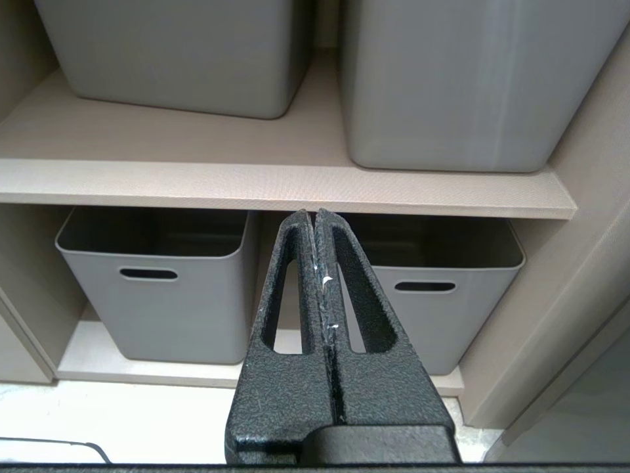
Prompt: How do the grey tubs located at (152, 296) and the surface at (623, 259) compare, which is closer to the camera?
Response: the surface at (623, 259)

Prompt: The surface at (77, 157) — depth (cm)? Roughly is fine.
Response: approximately 50 centimetres

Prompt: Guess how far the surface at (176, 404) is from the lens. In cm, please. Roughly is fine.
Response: approximately 73 centimetres

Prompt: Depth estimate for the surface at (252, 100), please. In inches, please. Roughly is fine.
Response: approximately 22 inches

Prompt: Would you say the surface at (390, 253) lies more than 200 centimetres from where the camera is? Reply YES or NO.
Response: NO

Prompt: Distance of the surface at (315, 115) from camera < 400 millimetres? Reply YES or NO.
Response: NO

